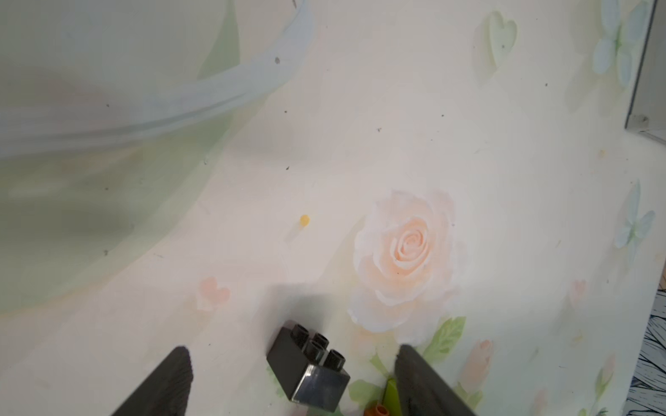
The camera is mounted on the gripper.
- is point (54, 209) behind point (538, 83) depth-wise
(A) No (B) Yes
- (A) No
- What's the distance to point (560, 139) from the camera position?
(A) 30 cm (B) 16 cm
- (A) 30 cm
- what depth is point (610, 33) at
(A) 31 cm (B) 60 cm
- (A) 31 cm
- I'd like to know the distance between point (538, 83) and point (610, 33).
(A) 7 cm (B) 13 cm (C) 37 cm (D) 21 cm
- (B) 13 cm
